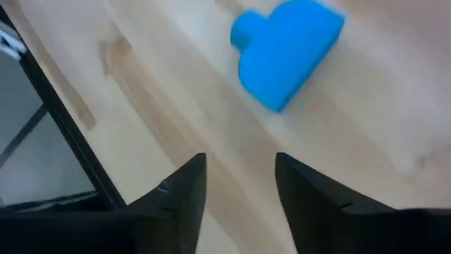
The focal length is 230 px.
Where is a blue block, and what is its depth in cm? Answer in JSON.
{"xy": [284, 42], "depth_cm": 13.1}
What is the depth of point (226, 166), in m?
0.17
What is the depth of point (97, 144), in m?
0.22
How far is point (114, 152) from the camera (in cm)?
20.9
